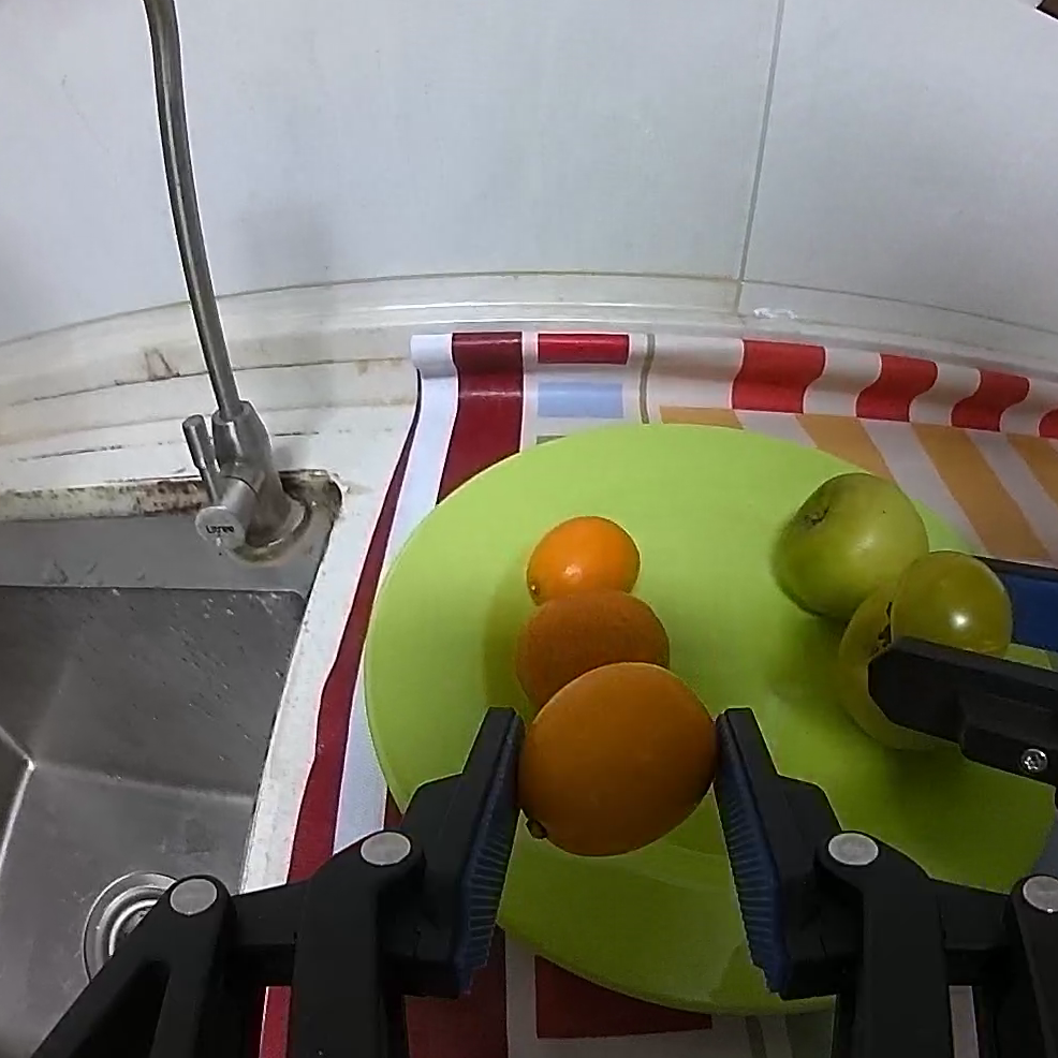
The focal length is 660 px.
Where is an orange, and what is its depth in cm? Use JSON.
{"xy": [616, 761], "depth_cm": 10.2}
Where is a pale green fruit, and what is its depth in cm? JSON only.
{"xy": [854, 533], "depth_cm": 19.2}
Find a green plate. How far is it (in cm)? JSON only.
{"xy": [652, 926], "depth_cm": 13.0}
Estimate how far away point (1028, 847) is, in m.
0.143
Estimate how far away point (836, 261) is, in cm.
29.2
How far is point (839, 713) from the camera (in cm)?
19.1
